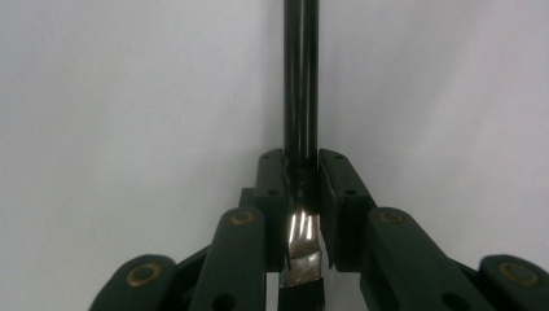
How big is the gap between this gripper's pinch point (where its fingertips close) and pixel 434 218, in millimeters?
61

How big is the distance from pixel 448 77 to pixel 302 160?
0.074 meters

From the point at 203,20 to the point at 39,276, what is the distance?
114 millimetres

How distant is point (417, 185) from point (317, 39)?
2.91 inches

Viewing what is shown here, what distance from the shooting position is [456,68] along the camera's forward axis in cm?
11.1

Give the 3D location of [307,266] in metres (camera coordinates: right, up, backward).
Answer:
(0.010, -0.035, -0.089)

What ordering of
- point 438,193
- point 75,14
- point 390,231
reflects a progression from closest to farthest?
1. point 390,231
2. point 75,14
3. point 438,193

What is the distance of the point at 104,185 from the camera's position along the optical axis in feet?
0.342

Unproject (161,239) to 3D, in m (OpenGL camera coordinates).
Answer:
(-0.044, -0.032, -0.109)

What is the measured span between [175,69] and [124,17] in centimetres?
2.4

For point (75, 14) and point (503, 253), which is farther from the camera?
point (503, 253)

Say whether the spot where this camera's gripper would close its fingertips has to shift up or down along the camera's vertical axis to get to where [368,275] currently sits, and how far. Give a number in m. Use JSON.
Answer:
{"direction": "down", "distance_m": 0.023}

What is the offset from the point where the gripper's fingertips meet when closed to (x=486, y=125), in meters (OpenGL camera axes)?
(0.078, 0.020, -0.001)

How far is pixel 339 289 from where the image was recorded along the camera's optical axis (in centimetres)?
11.0

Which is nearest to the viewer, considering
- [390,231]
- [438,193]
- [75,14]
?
[390,231]

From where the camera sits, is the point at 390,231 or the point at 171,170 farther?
the point at 171,170

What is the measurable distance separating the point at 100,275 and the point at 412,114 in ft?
0.452

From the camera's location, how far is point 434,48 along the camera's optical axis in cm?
10.9

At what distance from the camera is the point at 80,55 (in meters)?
0.098

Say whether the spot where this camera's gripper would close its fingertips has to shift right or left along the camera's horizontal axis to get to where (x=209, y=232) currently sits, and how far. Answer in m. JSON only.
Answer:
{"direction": "left", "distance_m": 0.035}

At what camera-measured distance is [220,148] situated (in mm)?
106

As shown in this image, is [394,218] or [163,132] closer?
[394,218]

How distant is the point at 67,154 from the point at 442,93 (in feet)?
0.475

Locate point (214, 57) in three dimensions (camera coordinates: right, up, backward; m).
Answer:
(-0.022, 0.036, -0.102)

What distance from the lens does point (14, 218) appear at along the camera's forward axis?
0.337ft

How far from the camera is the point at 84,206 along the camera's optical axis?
0.343 ft

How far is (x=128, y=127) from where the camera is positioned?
0.336 ft
